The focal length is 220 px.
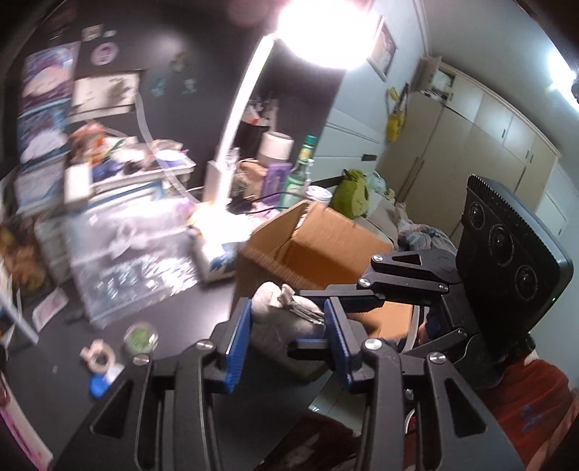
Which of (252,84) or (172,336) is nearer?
(172,336)

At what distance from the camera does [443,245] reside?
1.316m

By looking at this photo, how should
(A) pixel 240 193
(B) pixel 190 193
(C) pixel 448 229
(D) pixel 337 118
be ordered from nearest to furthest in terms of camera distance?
(B) pixel 190 193
(A) pixel 240 193
(D) pixel 337 118
(C) pixel 448 229

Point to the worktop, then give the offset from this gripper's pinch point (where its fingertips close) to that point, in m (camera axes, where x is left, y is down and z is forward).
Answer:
[188,308], offset (0.160, 0.067, 0.191)

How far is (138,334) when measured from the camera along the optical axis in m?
0.233

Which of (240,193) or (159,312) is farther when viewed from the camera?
(240,193)

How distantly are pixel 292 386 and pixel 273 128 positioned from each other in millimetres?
673

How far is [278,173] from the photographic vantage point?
0.602 meters

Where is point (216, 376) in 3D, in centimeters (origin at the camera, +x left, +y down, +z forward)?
(2.8, 5.1, 7.1)

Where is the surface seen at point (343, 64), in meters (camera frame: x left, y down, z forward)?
(-0.149, -0.489, 0.442)

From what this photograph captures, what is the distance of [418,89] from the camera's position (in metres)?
1.810

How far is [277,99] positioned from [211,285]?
577 mm

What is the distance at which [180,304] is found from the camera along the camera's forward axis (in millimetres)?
320

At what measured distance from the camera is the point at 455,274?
0.129 meters

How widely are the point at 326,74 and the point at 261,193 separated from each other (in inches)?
15.77

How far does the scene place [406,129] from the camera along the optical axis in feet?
6.893

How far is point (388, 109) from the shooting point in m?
1.649

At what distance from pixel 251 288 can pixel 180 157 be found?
0.932ft
